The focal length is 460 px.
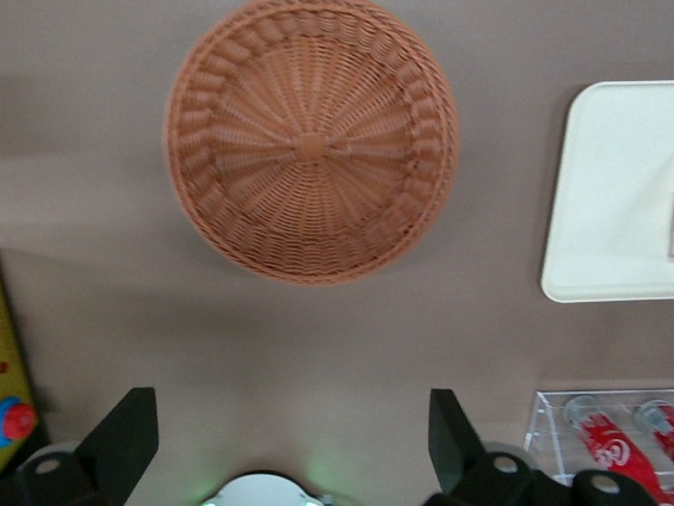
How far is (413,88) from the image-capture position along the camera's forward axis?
0.46m

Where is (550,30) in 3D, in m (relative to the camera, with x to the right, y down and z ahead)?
(0.221, -0.230, 0.475)

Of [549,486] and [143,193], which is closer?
[549,486]

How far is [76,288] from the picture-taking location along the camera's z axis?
0.57 meters

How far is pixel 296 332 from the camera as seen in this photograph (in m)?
0.61

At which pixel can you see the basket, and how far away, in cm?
[311,134], 49.6 cm

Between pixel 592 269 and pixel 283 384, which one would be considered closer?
pixel 592 269

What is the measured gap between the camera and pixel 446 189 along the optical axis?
0.47m

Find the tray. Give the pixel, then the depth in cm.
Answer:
(614,218), 55.8 cm

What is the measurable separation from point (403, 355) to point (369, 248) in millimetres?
183

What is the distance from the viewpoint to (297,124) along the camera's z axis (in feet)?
1.61

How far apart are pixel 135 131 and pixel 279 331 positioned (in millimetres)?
295

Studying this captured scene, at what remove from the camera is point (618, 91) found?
500mm

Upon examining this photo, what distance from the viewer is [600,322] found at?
24.26 inches

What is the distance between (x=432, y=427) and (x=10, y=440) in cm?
62.7

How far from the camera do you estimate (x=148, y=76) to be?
479 millimetres

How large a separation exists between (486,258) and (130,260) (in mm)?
436

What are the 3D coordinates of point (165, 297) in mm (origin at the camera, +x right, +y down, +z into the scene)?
(-216, 56, 580)

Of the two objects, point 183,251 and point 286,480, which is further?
point 286,480
